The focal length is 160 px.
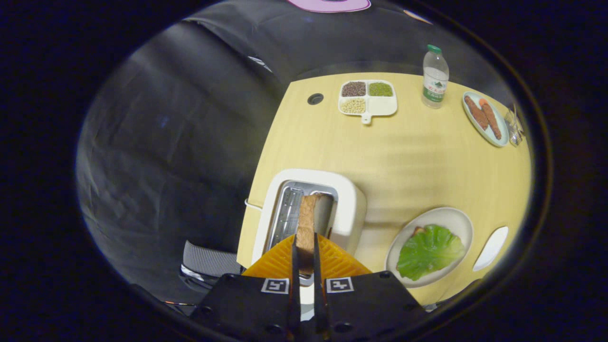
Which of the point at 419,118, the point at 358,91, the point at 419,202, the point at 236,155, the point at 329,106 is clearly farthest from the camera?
the point at 236,155

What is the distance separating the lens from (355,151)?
34.9 centimetres

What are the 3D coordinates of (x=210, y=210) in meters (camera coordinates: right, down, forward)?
(-0.409, 0.161, 0.550)

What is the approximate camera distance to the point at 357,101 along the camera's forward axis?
14.19 inches

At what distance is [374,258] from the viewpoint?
26.3 cm

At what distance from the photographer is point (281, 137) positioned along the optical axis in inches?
18.44

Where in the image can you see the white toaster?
(349, 204)

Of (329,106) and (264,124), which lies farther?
(264,124)

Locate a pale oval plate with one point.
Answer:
(458, 221)

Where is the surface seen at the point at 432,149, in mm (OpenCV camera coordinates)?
(283, -72, 264)

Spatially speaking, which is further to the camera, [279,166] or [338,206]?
[279,166]

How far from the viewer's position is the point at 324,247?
0.382 ft

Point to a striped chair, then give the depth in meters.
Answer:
[209,261], 0.450 meters

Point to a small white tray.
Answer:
(491, 247)

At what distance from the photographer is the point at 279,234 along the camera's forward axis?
20.5 cm

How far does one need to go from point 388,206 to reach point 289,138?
1.125 ft

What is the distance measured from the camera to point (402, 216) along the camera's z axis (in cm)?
26.5

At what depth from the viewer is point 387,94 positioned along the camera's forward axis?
12.85 inches

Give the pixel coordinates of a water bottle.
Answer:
[434,78]

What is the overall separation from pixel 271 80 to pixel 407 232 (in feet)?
2.57

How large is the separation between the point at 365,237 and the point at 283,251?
238 millimetres

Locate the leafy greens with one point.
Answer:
[429,251]

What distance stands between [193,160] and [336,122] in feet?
1.68
